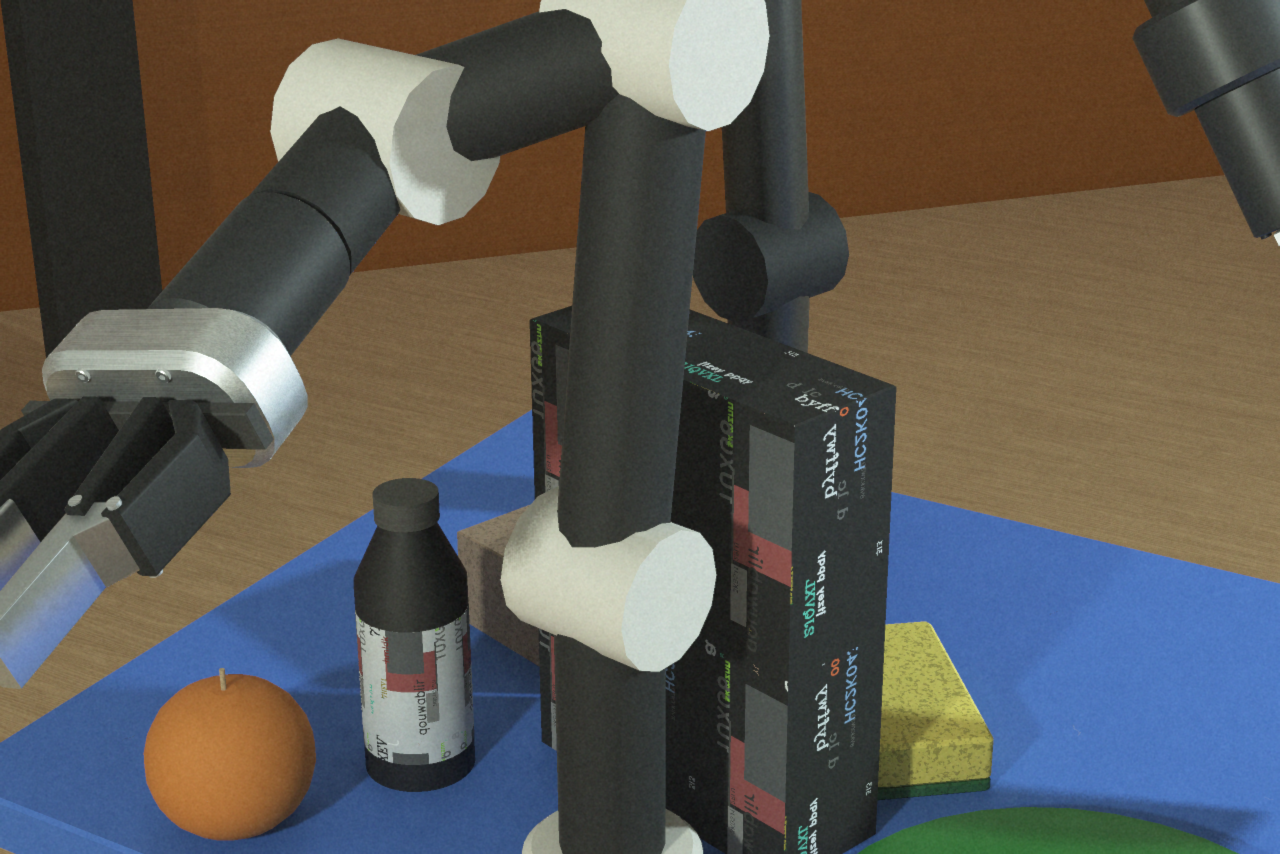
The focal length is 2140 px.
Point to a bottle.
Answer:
[413,644]

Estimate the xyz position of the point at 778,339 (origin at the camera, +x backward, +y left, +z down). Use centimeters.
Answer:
(-120.2, -7.8, -4.9)

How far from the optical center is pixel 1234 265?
13.187 feet

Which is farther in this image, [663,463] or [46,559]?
[663,463]

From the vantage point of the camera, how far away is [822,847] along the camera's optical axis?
944 mm

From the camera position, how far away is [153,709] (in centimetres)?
107.4

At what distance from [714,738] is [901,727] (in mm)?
108

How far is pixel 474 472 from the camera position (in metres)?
1.329

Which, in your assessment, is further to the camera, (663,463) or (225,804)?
(225,804)

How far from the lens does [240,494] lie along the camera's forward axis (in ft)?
10.285

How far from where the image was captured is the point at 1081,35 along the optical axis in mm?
4303

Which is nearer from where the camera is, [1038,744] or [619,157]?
[619,157]

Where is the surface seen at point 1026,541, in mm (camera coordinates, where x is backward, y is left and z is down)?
(-1238, -224, 66)

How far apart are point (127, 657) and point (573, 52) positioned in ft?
6.810

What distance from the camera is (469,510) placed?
4.200 feet

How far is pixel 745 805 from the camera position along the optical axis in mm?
936

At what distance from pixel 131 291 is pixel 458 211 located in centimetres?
259.3

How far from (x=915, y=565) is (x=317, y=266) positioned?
0.572 m
